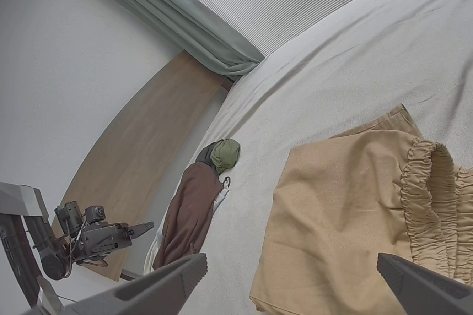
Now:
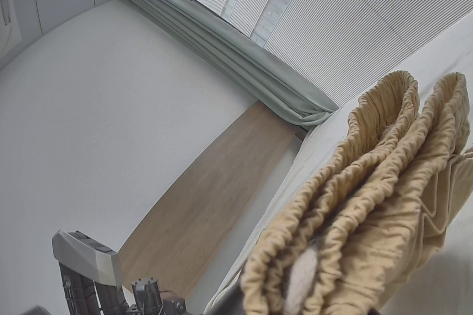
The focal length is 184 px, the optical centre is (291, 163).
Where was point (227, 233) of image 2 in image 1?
[155, 184]
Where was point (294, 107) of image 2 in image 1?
[220, 57]
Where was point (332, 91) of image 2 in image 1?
[260, 41]
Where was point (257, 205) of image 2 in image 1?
[184, 155]
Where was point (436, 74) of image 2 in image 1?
[349, 23]
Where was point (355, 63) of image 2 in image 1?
[283, 15]
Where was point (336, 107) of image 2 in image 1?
[262, 57]
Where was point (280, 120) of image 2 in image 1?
[207, 71]
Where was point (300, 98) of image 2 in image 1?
[227, 48]
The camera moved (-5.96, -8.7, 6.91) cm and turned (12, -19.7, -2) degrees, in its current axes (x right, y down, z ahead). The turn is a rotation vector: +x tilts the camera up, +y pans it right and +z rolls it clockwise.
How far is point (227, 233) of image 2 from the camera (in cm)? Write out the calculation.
Same point in image 1: (155, 184)
Lens distortion: too large to triangulate
Estimated depth ~ 89.8 cm
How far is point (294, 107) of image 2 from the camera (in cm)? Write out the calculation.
Same point in image 1: (220, 57)
Lens distortion: too large to triangulate
Estimated depth ~ 130.3 cm
